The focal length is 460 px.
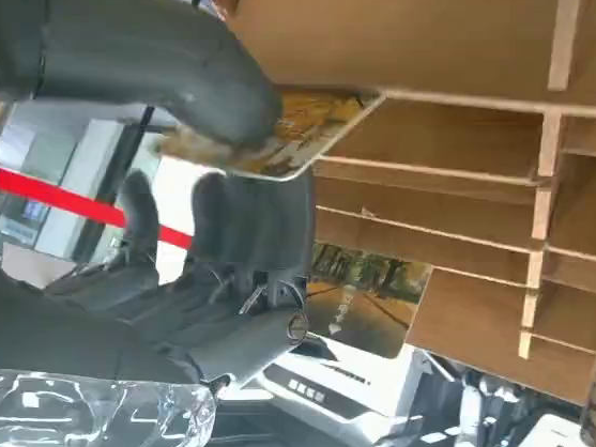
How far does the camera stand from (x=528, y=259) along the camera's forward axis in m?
0.160

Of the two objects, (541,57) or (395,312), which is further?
(395,312)

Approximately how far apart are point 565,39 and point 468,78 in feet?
0.070

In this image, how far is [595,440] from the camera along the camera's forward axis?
146 millimetres

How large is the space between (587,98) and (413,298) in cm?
8.9

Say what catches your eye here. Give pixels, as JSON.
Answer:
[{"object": "plastic cover", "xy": [29, 426]}]

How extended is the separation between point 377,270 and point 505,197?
0.054m

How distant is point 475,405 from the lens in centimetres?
198.3

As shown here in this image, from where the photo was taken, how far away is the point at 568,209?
5.48 inches

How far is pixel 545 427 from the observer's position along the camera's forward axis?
1769 millimetres

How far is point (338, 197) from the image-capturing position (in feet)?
0.556

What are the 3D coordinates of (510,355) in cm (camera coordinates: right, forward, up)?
(8.8, 19.5, -5.5)

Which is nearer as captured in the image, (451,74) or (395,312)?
(451,74)

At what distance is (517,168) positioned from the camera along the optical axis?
125 millimetres

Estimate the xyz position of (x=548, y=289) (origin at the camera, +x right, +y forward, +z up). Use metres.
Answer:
(0.092, 0.175, -0.024)

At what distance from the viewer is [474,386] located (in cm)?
203.8

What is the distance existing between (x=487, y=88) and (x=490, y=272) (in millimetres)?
75
